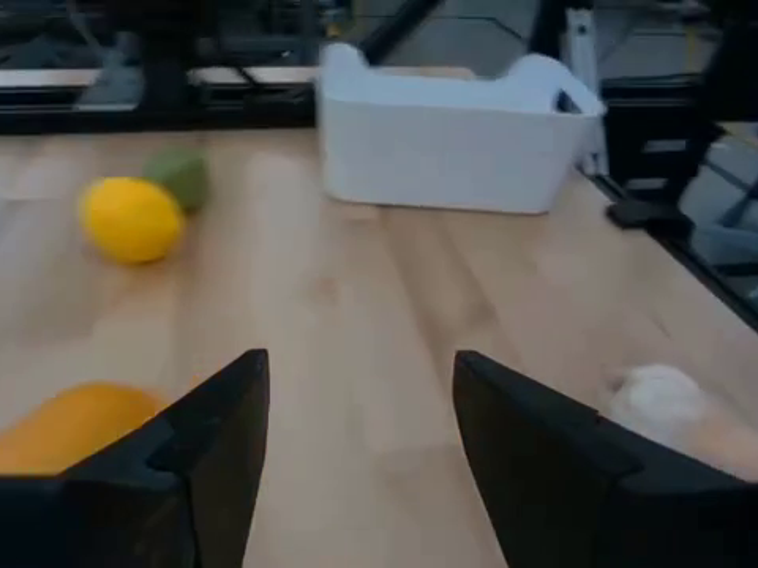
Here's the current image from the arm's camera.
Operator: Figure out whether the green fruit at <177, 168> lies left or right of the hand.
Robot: Left for the green fruit at <177, 168>.
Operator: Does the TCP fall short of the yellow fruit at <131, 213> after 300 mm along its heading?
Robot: No.
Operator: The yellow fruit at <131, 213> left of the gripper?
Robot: Yes.
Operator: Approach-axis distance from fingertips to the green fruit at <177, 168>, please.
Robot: About 26.4 cm, forward only.
